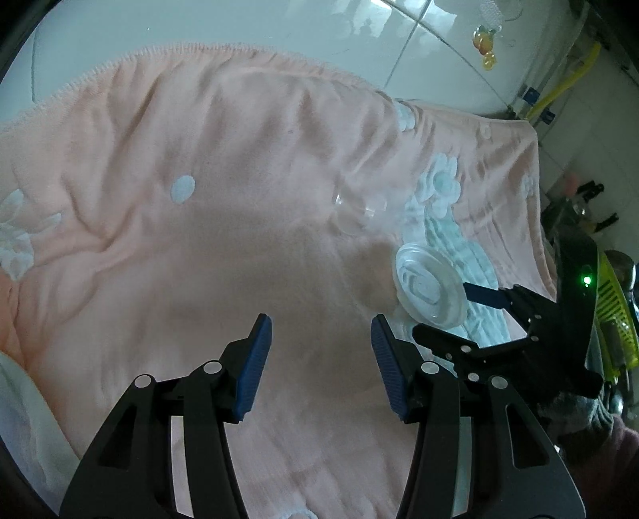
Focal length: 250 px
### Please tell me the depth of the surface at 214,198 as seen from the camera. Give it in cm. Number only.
17.8

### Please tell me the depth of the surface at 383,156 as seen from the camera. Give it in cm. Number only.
23.1

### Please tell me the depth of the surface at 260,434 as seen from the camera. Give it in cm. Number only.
11.3

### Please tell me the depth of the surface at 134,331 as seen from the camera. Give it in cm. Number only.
11.9

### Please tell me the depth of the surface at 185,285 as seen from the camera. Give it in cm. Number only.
15.3

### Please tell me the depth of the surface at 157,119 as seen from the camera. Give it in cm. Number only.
10.4

